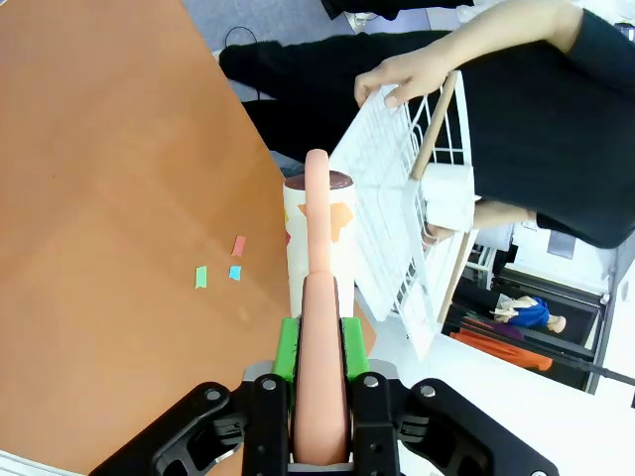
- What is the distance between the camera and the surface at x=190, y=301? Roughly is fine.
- Estimated at 50 cm.
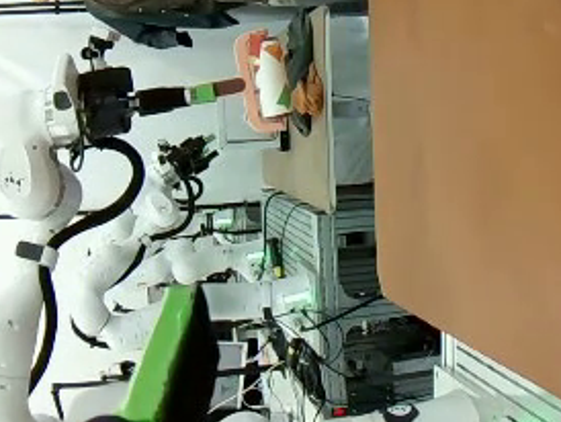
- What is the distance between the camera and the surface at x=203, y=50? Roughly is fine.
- Estimated at 309 cm.
